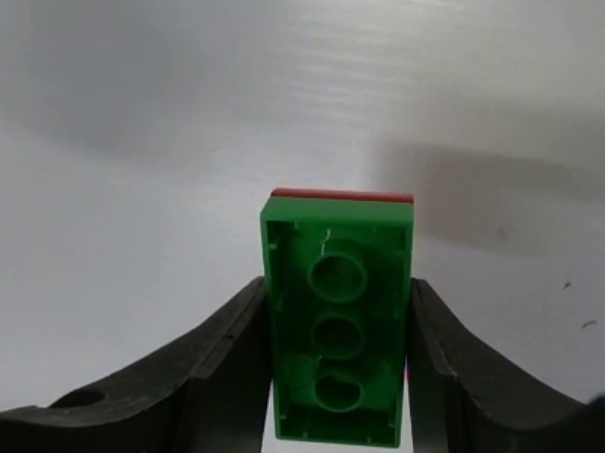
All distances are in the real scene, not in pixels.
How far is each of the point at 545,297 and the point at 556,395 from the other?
0.400ft

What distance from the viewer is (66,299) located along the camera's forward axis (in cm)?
25.5

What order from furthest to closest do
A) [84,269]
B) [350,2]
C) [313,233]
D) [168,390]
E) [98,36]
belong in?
[84,269] > [98,36] > [350,2] > [313,233] > [168,390]

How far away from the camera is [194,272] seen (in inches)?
8.98

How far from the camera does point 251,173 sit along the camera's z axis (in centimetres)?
20.3

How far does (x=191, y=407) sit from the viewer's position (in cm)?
7.8

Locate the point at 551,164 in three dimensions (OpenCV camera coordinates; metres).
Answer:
(0.075, -0.019, 0.170)

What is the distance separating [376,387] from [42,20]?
0.165 metres

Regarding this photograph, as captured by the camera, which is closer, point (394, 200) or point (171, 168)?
point (394, 200)

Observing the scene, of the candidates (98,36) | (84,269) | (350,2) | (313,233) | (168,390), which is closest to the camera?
(168,390)

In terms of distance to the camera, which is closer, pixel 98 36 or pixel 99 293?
pixel 98 36

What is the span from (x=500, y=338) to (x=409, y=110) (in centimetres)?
8.5

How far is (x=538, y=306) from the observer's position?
0.619 feet

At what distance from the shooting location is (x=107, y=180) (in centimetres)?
22.4

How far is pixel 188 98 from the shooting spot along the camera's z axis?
20.0 centimetres

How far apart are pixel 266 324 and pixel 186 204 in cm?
9.7

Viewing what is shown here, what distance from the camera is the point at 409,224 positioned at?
0.118 metres

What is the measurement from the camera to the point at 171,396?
0.077m

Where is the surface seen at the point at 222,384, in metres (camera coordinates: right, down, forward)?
(-0.012, 0.025, 0.094)

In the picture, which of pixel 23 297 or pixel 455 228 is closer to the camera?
pixel 455 228

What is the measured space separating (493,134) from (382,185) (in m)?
0.039

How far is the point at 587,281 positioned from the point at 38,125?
0.199 m

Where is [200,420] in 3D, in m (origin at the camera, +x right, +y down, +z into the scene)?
(-0.014, 0.026, 0.082)
